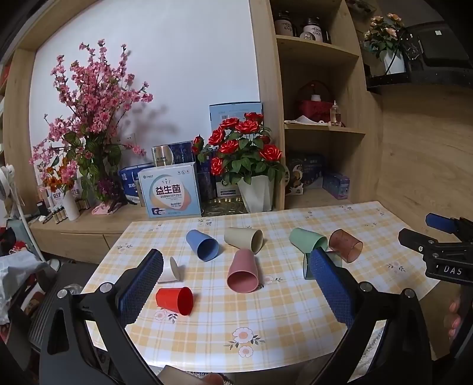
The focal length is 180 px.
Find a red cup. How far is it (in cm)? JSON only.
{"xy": [178, 300], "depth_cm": 30.9}
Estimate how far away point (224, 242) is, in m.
0.581
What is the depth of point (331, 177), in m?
0.901
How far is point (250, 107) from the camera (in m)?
0.849
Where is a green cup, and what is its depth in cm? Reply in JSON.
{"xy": [306, 241], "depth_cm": 46.4}
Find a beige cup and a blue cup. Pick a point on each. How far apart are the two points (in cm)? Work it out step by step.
Beige cup: at (247, 238), depth ≈ 49.6 cm
Blue cup: at (209, 245), depth ≈ 52.9 cm
Gap across the image ≈ 11.5 cm
Depth gap = 52.9 - 49.6 = 3.3 cm
Distance = sqrt(gap across the image^2 + depth gap^2) = sqrt(11.5^2 + 3.3^2) = 12.0 cm
